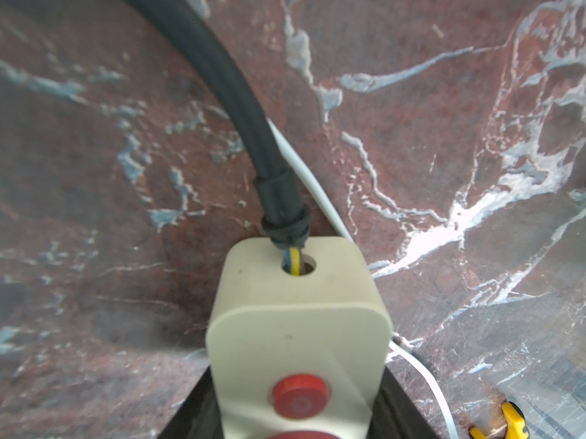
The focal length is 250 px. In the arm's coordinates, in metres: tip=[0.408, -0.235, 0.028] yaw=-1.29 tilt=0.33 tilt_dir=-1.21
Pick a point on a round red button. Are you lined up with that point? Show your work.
Round red button: at (299, 395)
Spot straight below the gripper: (295, 357)
Gap right in the image ~ -0.007 m
Gap up in the image ~ 0.018 m, after correcting for the viewing angle (in raw pixels, the point is below the landing spot)
Image right, in the arm's axes = (cos(yaw), sin(yaw)) = (cos(-1.29), sin(-1.29)) = (0.277, -0.961)
Image up, in the arm's axes = (-sin(yaw), cos(yaw)) = (0.961, 0.277)
Move = gap right * image right + gap up * image up = -0.007 * (0.277, -0.961) + 0.018 * (0.961, 0.277) = (0.015, 0.012) m
New position = tip + move = (0.408, -0.235) + (0.015, 0.012) = (0.423, -0.223) m
Distance to move = sqrt(0.015**2 + 0.012**2) = 0.019 m
Lined up (within 0.02 m)? 0.019 < 0.02, so yes
